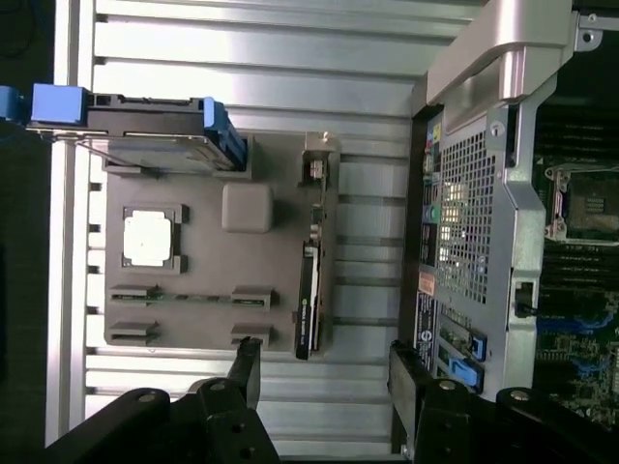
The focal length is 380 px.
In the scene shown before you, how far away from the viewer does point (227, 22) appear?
362mm

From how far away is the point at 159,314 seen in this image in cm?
36.4

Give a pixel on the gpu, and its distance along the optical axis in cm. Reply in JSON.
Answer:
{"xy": [309, 291], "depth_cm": 29.3}

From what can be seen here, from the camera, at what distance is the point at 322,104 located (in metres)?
0.367

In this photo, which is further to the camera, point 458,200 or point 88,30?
point 88,30

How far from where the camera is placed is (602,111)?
0.353m

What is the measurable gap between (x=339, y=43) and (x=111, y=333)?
1.129ft

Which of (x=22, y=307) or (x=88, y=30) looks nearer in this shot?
(x=88, y=30)

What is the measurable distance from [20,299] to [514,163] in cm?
149.8

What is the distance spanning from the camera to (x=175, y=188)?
35.9 cm

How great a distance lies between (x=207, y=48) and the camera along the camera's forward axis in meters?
0.363

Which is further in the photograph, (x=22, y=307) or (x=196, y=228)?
(x=22, y=307)

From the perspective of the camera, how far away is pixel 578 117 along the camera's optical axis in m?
0.353

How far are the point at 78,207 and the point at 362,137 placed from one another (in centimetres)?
28.2

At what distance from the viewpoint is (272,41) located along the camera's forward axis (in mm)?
364

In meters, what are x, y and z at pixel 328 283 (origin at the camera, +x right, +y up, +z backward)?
(0.019, -0.046, -0.369)

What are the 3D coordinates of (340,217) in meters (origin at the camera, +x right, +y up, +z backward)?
(0.031, 0.019, -0.373)

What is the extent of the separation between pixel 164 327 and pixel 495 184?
309 millimetres
